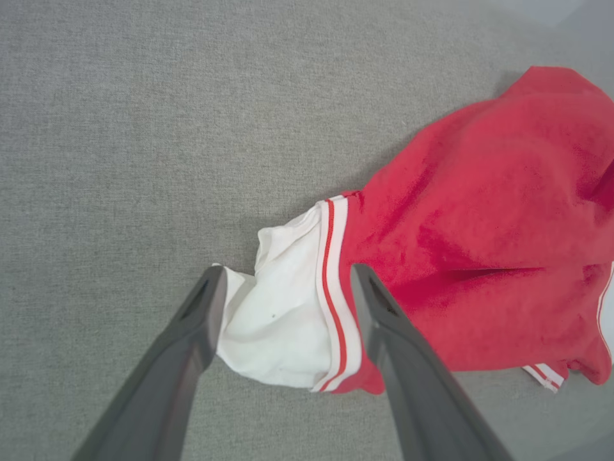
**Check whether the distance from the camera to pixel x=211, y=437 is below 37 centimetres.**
yes

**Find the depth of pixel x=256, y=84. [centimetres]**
23.5

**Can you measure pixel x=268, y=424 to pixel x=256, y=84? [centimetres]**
24.2

